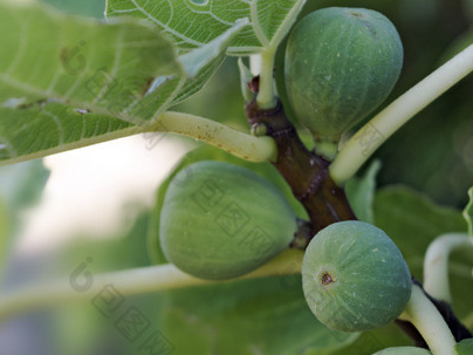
When you look at this picture and think about how far things are from the camera, which would you say is nearer, the large lobed leaf located at (48, 75) or the fig tree branch? Use a full sentence. When the large lobed leaf located at (48, 75) and the fig tree branch are compared by distance to the camera, the closer is the large lobed leaf.
How wide should I open the fingers to get around the fig tree branch (cm)? Use a full sentence. The span of the fig tree branch from edge to edge is 1.2 cm.
Measure the width of the unripe fig located at (224, 220) from the image. Report lengths in cm. Use a full sentence. The unripe fig located at (224, 220) is roughly 3.6 cm across.
Tell me how far into the scene the unripe fig located at (224, 220) sits, measured from the camera. Report lengths in cm. Use a full sentence. From where the picture was taken, the unripe fig located at (224, 220) is about 35.4 cm away.
